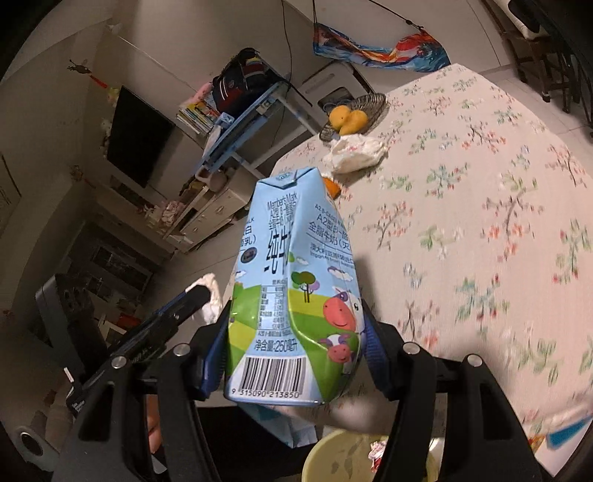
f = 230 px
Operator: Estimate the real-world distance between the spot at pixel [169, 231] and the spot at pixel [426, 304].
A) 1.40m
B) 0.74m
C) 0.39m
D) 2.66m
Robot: D
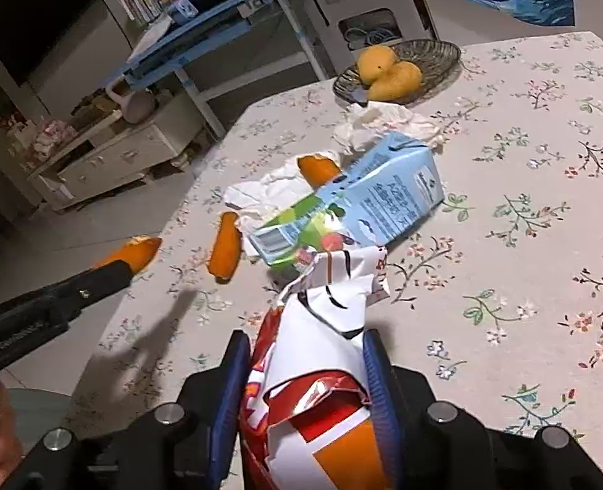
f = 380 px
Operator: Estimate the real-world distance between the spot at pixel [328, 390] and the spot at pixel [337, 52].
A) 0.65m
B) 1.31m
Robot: B
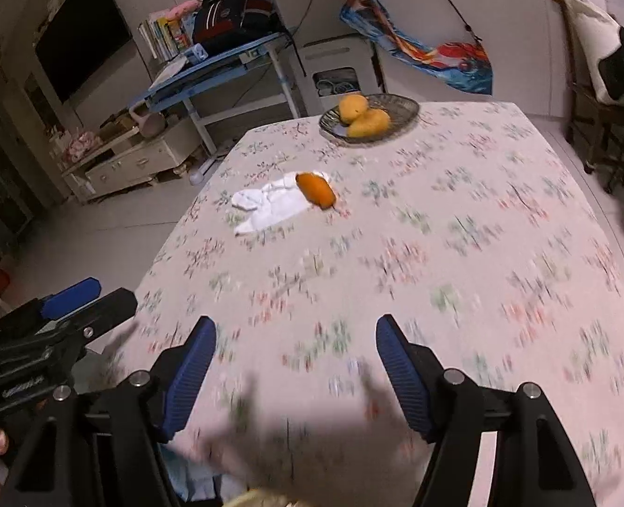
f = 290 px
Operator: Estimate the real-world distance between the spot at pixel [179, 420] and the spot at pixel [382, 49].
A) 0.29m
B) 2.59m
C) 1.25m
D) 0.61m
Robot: C
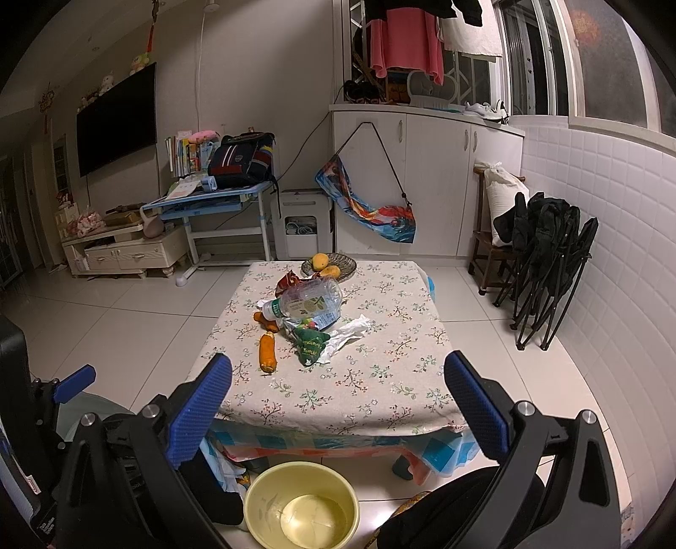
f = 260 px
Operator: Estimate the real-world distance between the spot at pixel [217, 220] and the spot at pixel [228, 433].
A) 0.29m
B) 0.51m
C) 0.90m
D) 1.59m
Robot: D
